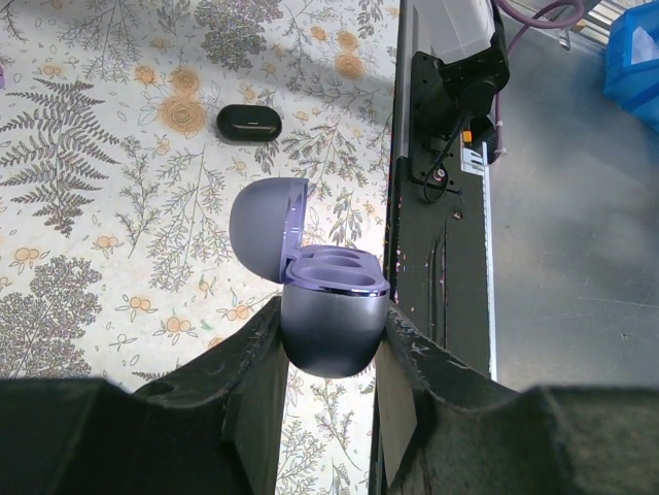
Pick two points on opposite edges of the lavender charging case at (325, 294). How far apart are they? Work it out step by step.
True span ≈ 5.3 cm
Endpoints: (267, 180), (363, 368)
Span in pixels = √((363 − 267)² + (368 − 180)²) = 211 px
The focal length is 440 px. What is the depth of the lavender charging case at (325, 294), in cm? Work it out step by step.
Depth = focal length × true span ÷ span in pixels = 440 × 5.3 ÷ 211 = 11.1 cm
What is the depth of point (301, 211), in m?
0.113
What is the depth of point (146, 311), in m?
0.379
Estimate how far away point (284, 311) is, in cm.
11.2
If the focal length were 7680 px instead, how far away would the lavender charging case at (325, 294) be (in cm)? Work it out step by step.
Depth = focal length × true span ÷ span in pixels = 7680 × 5.3 ÷ 211 = 192.9 cm
